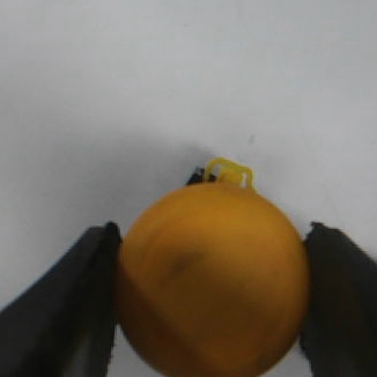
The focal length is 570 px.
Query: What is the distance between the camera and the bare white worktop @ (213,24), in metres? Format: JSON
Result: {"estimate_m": 0.188}
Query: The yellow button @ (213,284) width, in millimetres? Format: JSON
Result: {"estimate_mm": 41}
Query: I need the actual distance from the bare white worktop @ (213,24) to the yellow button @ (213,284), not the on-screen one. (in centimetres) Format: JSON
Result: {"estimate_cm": 10.2}
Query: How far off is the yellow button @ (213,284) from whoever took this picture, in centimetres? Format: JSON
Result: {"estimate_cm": 11.0}
